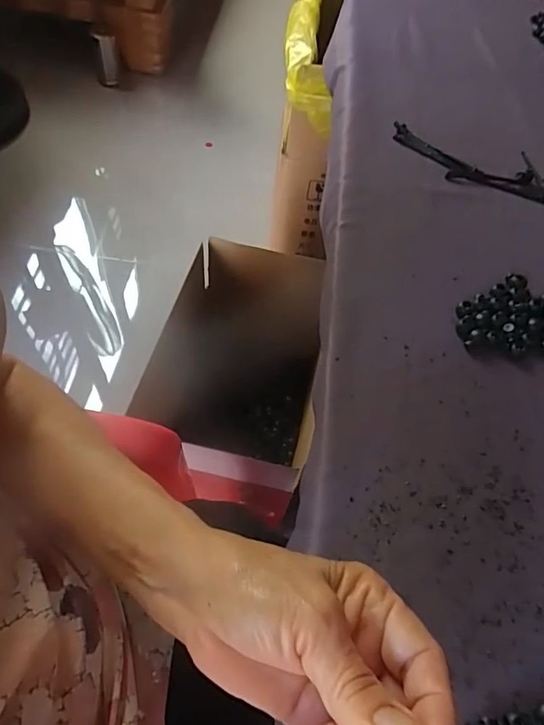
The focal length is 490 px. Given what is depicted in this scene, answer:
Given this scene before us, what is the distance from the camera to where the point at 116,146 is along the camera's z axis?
1699 millimetres

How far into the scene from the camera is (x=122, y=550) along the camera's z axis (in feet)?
0.747

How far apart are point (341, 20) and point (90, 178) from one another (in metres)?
1.196

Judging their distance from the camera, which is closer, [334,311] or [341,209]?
[334,311]

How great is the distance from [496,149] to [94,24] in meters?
1.517

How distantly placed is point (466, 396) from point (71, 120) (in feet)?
5.623

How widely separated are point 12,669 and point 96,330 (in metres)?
2.256

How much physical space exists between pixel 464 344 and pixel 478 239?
139mm

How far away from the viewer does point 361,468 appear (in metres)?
0.363

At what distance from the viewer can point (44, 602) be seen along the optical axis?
0.238 m

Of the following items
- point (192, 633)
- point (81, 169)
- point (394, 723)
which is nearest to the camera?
point (394, 723)

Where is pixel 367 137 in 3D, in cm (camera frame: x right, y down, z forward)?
(11.7, -27.4, 61.1)

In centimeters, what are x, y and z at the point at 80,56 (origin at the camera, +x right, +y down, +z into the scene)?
(-60.4, -96.0, 155.8)

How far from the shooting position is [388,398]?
1.309 feet

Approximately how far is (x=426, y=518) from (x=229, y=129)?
5.245ft

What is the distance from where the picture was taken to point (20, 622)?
22.7 cm

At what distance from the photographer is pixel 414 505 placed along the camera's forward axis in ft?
1.151

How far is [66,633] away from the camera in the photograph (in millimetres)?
250

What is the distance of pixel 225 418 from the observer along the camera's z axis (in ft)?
2.990

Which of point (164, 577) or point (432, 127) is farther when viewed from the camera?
point (432, 127)

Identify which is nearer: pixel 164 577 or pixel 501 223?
pixel 164 577

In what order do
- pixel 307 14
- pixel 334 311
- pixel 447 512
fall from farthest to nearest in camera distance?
pixel 307 14, pixel 334 311, pixel 447 512

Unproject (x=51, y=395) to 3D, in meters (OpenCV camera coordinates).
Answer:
(-0.135, 0.020, 0.295)
